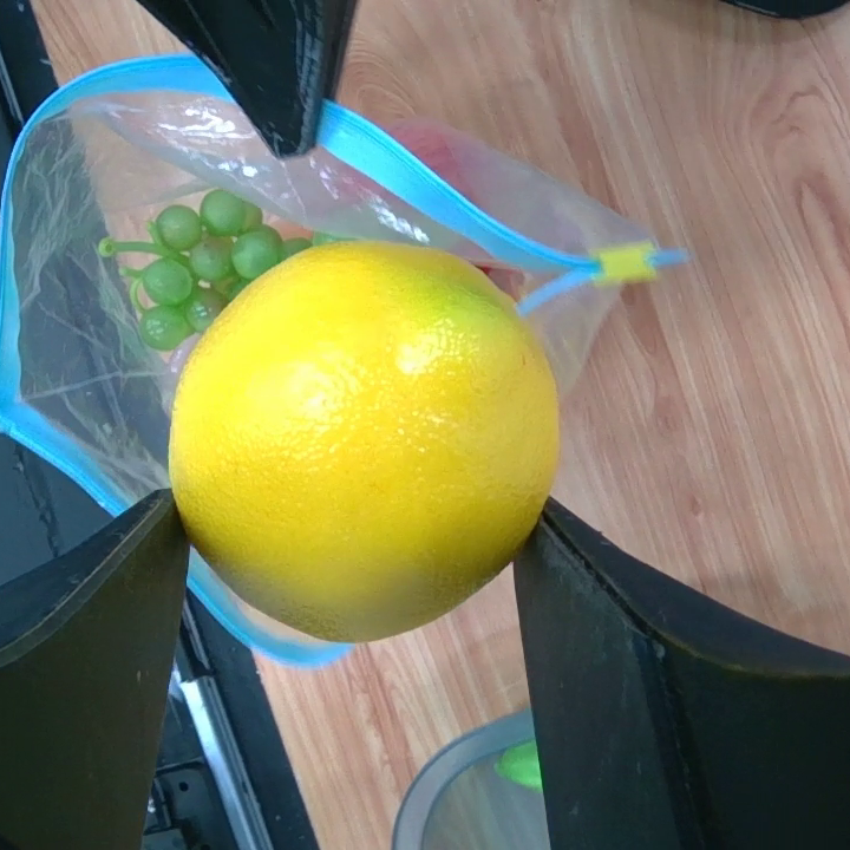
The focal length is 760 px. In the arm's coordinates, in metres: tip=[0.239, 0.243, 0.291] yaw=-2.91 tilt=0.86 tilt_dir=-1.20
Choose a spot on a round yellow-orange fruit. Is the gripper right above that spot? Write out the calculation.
Round yellow-orange fruit: at (366, 433)
Spot straight below the gripper: (342, 509)
Gap right in the picture ≈ 0.009 m
Gap up in the picture ≈ 0.016 m
Picture right, in the arm's axes = (cos(yaw), sin(yaw)) = (cos(-2.91), sin(-2.91)) = (-0.973, -0.230)
Picture up, in the arm's axes = (-sin(yaw), cos(yaw)) = (0.230, -0.973)
Move = gap right × picture right + gap up × picture up = 0.009 × (-0.973, -0.230) + 0.016 × (0.230, -0.973) = (-0.005, -0.018) m
New position = tip + move = (0.239, 0.243) + (-0.005, -0.018) = (0.234, 0.225) m
Length of the move = √((-0.005)² + (-0.018)²) = 0.019 m
Lined up (within 0.02 m)? 0.019 < 0.02, so yes
